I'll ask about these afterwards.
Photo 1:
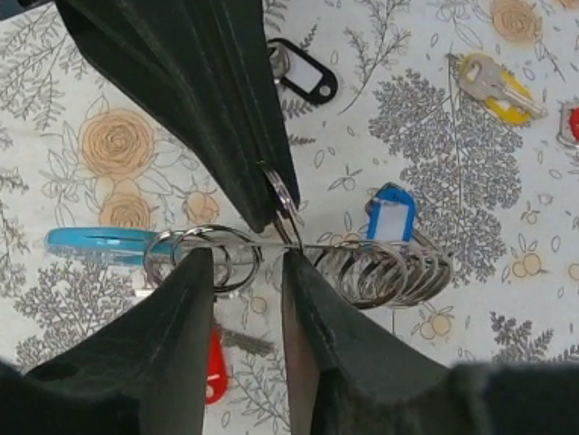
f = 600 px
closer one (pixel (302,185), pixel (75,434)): pixel (75,434)
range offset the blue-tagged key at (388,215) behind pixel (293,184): 172 millimeters
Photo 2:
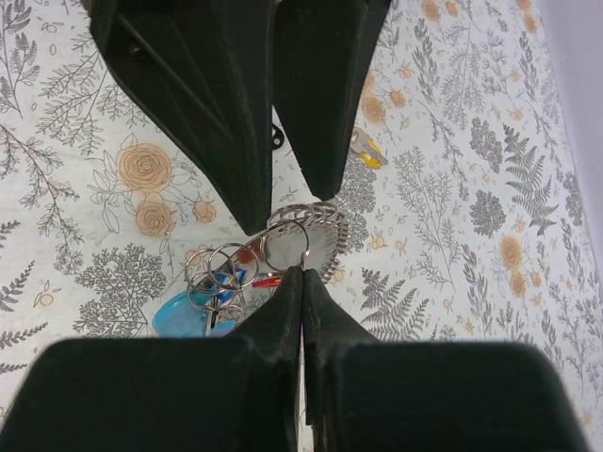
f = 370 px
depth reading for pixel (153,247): 283 millimeters
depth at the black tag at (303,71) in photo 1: 325 millimeters
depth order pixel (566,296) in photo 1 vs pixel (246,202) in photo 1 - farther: pixel (566,296) in photo 1
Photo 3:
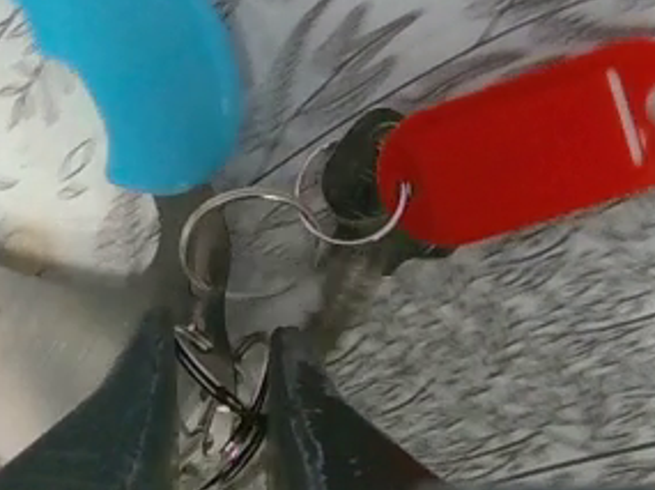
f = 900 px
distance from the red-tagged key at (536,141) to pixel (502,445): 52 millimeters
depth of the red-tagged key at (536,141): 134 millimeters
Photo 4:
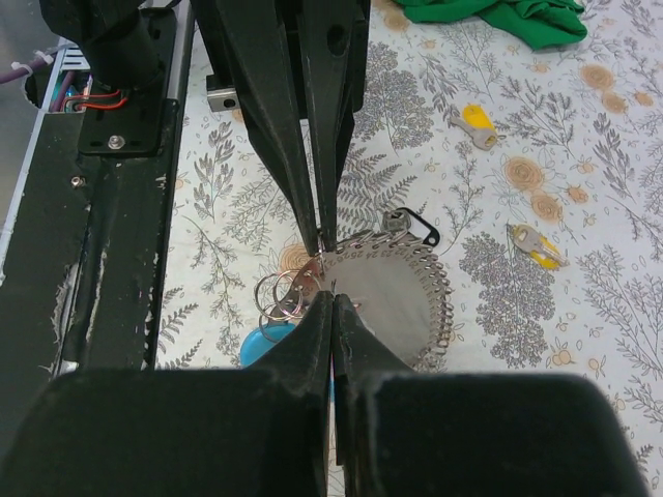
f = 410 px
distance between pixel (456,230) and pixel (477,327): 89 millimeters
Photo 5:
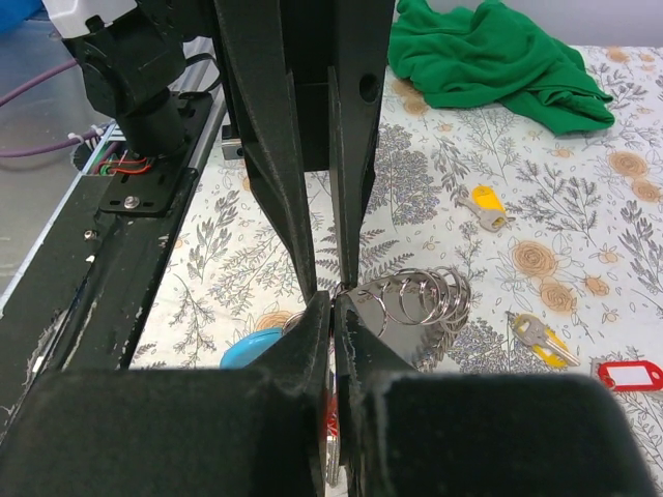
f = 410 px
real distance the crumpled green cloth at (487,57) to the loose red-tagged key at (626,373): 361 millimeters
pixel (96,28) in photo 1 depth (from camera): 160 millimeters
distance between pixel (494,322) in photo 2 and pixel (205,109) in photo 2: 430 millimeters
